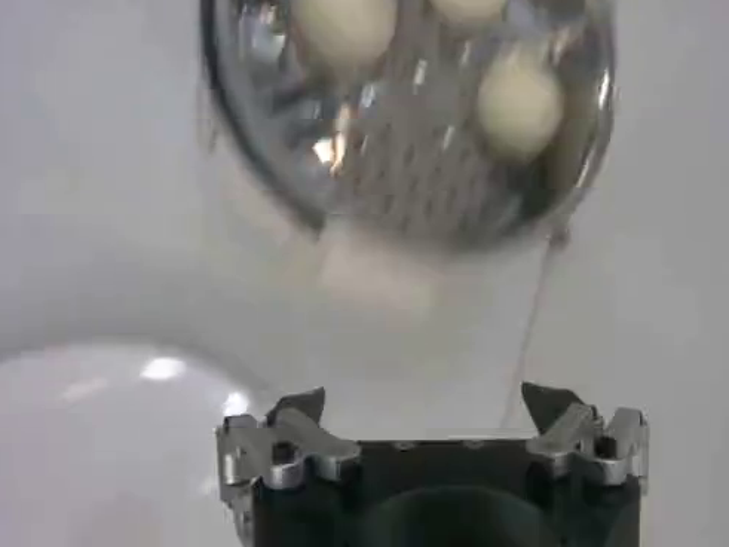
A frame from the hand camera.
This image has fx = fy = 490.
1. camera to the steamer at (245,104) distance pls
30 cm
2. Q: distance between the surface at (227,318) and the steamer at (245,104)?
21 cm
3. Quick one: depth of the surface at (376,204)?
35 cm
4. depth from camera for the surface at (472,225)
38 cm
